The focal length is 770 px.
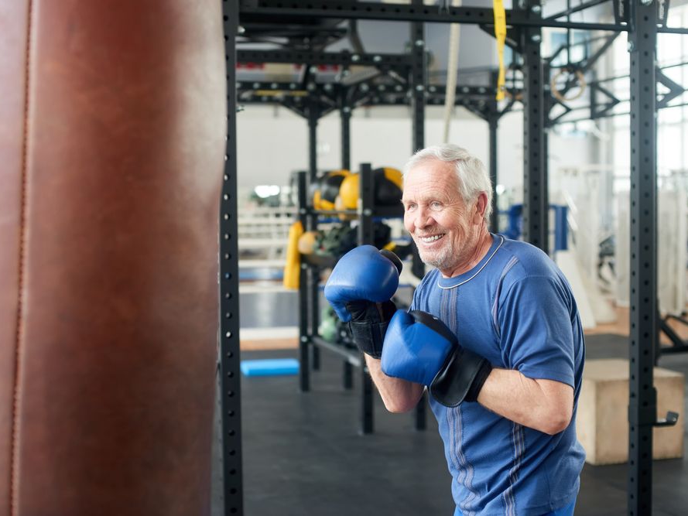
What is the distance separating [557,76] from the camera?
21.6 feet

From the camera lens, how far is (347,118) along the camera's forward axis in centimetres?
666

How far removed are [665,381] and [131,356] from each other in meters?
4.20

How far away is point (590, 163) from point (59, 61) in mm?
21823

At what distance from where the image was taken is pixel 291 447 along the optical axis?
4.70m

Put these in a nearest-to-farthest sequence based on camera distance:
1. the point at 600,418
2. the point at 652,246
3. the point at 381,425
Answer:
the point at 652,246 → the point at 600,418 → the point at 381,425

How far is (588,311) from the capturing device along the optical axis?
9259 millimetres

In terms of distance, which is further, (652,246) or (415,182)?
(652,246)

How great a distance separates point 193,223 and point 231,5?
1.74 metres

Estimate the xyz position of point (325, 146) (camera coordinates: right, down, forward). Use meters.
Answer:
(-0.45, -2.72, 18.90)

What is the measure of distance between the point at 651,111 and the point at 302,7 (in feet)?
4.49

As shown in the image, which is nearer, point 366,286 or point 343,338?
point 366,286

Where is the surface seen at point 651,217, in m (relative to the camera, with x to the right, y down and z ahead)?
(1.17, -0.15, 2.93)

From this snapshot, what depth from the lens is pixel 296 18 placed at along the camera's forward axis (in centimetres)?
494

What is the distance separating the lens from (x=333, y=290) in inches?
73.5

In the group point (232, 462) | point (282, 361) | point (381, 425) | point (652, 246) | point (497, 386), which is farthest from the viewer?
point (282, 361)

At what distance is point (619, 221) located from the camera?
10.7 meters

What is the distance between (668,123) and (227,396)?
57.9ft

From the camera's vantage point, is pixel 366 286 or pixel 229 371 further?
pixel 229 371

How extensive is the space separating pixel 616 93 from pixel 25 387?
2199cm

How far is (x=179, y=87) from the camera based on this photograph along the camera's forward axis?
77 cm

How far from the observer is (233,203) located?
7.86ft

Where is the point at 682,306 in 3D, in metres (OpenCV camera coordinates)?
(4.30, 0.62, 9.75)
